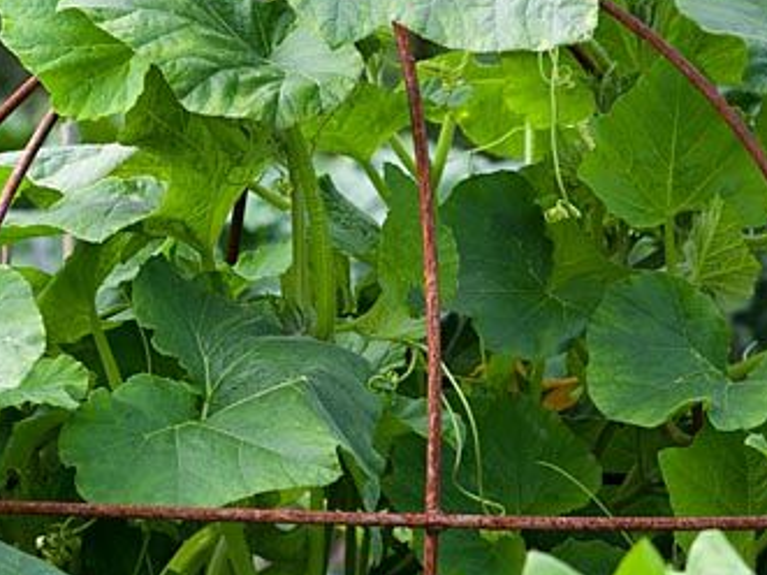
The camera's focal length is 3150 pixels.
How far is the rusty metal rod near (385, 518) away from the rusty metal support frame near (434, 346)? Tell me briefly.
Close to 0.11 metres.
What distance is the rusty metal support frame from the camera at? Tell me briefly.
Its depth is about 1.92 metres.
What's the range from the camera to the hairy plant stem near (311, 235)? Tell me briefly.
About 2.17 metres from the camera.
